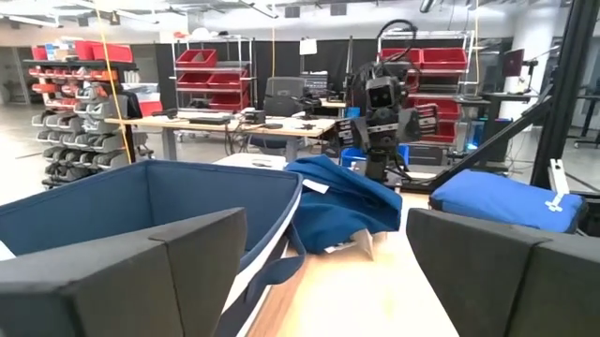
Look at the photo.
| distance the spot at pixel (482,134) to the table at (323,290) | 3.85 m |
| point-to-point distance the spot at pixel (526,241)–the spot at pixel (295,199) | 0.31 m |
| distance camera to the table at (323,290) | 0.40 m |
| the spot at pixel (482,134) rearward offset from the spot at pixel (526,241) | 3.50 m |
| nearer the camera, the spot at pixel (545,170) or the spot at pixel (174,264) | the spot at pixel (174,264) |
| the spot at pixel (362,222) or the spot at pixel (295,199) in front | the spot at pixel (295,199) |
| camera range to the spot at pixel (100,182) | 0.42 m |
